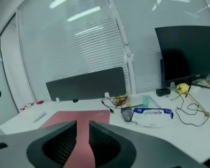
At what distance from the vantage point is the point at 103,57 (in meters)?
0.649

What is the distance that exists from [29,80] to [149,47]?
4.617ft

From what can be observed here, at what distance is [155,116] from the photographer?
34.0cm

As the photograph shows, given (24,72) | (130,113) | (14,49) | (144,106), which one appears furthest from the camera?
(14,49)

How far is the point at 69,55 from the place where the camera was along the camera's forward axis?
2.177 feet

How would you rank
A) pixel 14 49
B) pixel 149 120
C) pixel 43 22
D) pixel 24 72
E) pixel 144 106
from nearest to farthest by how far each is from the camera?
1. pixel 149 120
2. pixel 144 106
3. pixel 43 22
4. pixel 24 72
5. pixel 14 49

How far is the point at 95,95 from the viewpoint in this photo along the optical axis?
2.324 feet

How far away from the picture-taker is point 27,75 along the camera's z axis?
0.762 meters

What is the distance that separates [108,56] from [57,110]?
63.2 cm

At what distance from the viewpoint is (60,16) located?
56.0 cm

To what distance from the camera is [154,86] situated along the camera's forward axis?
0.675 m

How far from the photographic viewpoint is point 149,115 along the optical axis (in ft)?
1.171

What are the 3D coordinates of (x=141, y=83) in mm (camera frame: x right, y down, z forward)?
(302, -7, 677)

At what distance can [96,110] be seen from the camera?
1.782 feet

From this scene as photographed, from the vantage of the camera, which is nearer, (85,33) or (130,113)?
(130,113)

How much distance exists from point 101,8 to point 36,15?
80.5cm

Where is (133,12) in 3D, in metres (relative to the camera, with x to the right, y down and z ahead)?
(0.262, -0.571, 0.530)

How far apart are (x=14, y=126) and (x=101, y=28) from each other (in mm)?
1107

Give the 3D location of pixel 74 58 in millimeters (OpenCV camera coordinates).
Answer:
(-265, -234, 668)

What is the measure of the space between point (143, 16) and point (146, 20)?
0.036 m

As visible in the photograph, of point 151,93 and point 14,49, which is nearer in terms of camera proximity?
point 151,93

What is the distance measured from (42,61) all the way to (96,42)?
0.629 metres

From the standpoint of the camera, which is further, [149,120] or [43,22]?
[43,22]
